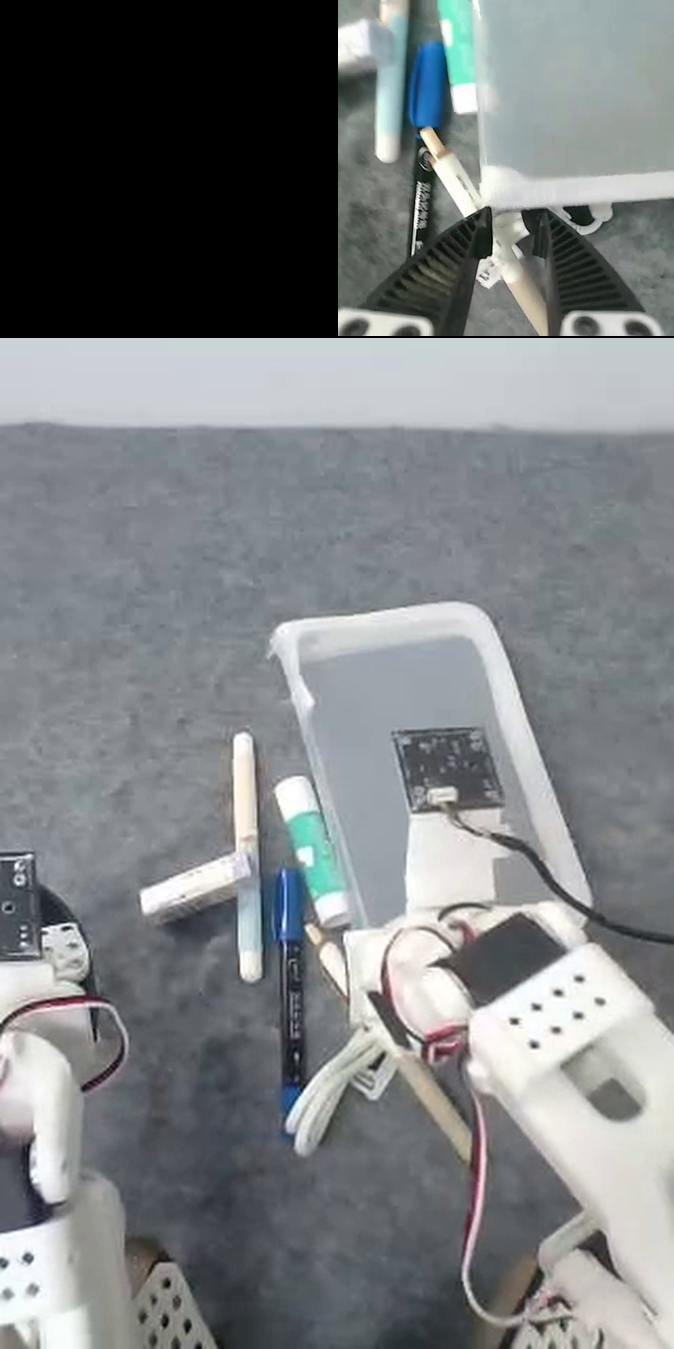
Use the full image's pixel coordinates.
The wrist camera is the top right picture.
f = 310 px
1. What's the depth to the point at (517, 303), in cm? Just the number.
16.9
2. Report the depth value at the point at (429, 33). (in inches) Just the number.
6.5
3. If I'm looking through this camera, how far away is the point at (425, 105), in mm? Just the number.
166
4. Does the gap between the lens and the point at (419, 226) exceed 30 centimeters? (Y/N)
N
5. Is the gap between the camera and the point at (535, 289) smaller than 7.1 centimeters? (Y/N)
N
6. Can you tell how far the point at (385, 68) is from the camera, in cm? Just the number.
16.2
